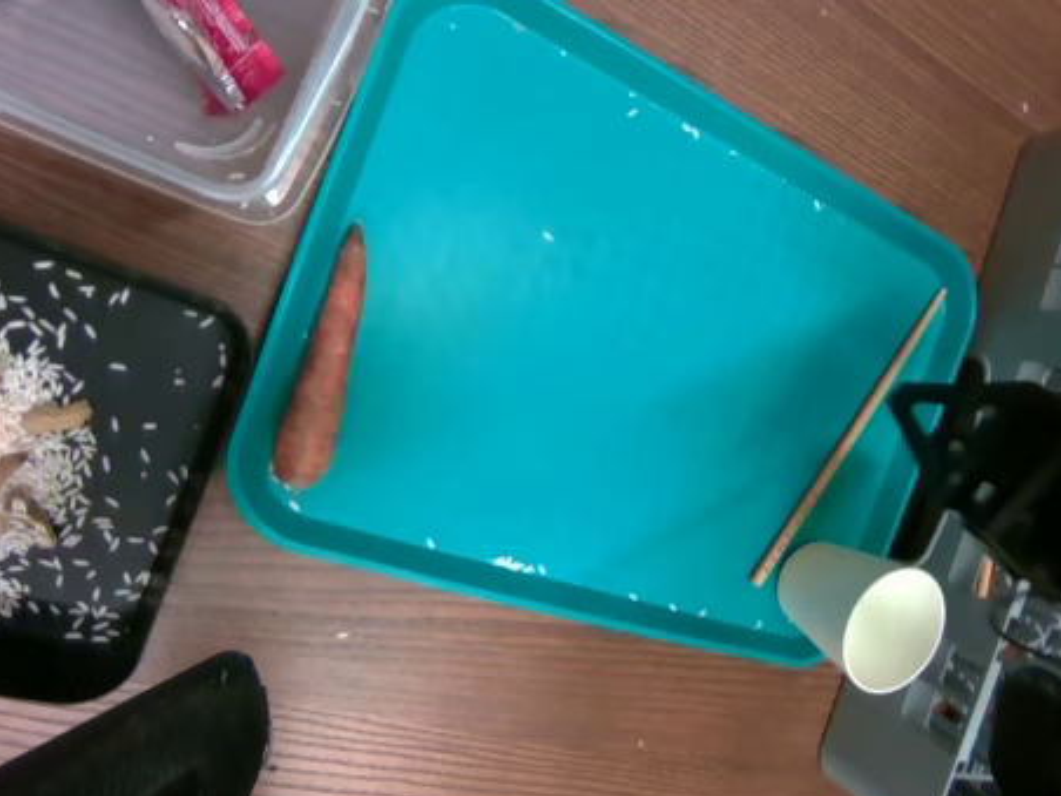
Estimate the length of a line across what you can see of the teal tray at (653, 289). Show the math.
Actual span ≈ 30.3 cm
Edges: (516, 604), (709, 95)
Apparent span = √((709 − 516)² + (604 − 95)²) = 544 px
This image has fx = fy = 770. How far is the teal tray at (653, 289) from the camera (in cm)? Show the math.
Depth = focal length × actual span / apparent span = 770 × 30.3 / 544 = 42.9 cm
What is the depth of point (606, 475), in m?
0.448
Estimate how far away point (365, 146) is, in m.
0.363
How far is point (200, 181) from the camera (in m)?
0.331
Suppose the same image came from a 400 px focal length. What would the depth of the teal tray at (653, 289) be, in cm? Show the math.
Depth = focal length × actual span / apparent span = 400 × 30.3 / 544 = 22.3 cm
